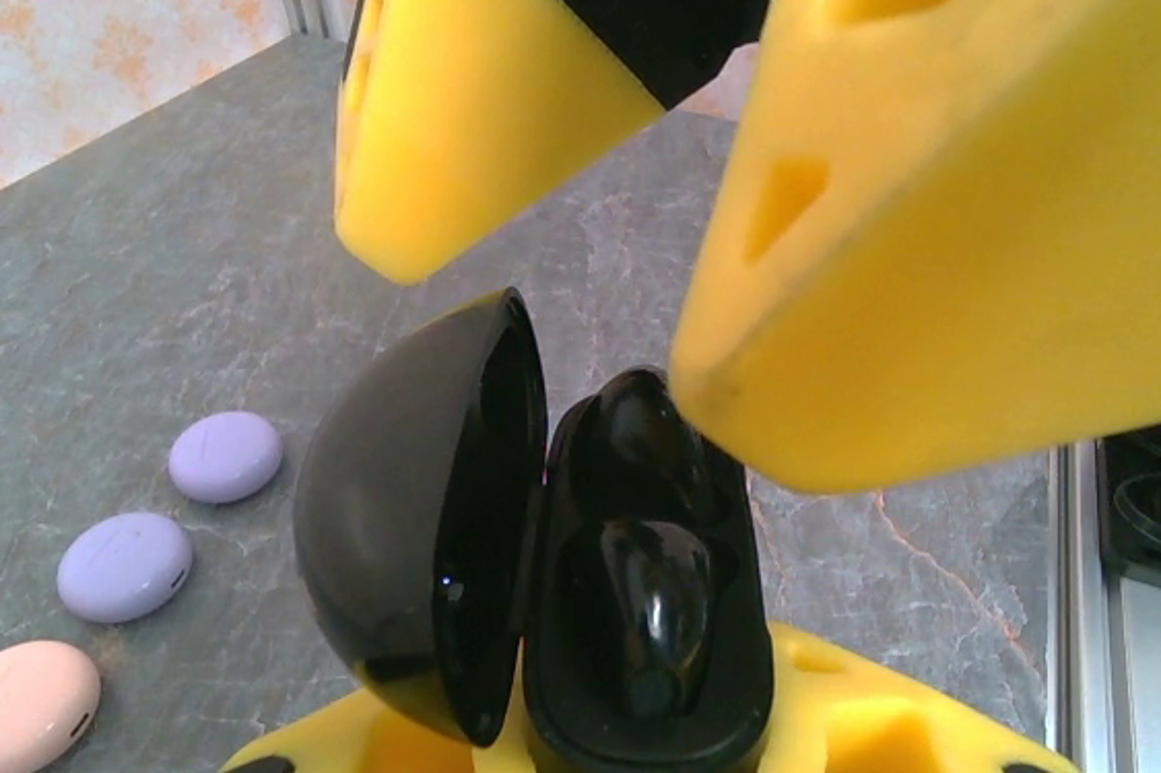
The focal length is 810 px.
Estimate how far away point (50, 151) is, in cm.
62.2
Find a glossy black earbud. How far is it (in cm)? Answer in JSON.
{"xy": [646, 580], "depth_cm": 6.0}
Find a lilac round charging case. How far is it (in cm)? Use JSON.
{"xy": [128, 563], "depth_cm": 33.1}
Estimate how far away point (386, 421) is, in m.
0.062
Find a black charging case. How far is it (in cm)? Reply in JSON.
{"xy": [448, 532], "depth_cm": 5.6}
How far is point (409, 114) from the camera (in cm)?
12.8
